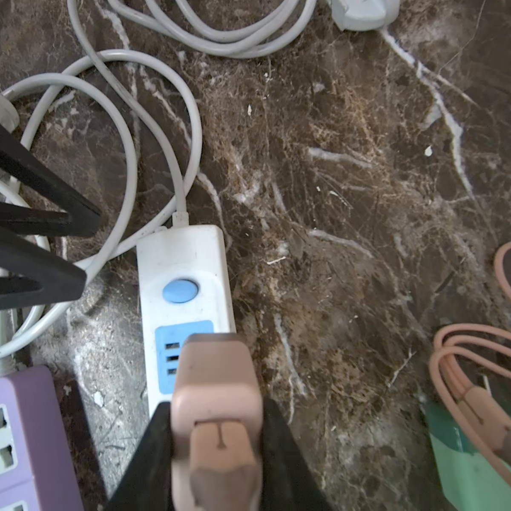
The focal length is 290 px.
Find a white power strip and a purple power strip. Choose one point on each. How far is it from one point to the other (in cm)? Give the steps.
White power strip: at (185, 295), depth: about 16.2 cm
Purple power strip: at (26, 480), depth: about 15.8 cm
Offset in the image plane: about 12.9 cm
Depth offset = 16.2 - 15.8 = 0.4 cm
Straight-line distance = sqrt(offset in the image plane^2 + depth offset^2) = sqrt(12.9^2 + 0.4^2) = 12.9 cm
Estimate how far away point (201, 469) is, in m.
0.06
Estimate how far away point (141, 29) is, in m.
0.23
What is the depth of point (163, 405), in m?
0.09
